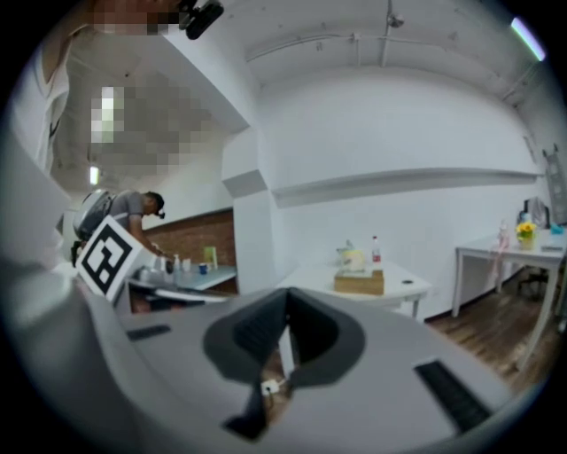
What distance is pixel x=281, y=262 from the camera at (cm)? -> Approximately 117.0 cm.
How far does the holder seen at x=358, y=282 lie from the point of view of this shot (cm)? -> Close to 52.0 cm.
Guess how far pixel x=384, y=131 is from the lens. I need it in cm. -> I'd estimate 85.8 cm.
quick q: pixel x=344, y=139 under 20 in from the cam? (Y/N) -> N
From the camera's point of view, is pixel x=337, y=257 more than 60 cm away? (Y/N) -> Y
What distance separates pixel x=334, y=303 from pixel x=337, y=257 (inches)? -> Approximately 44.3 in.
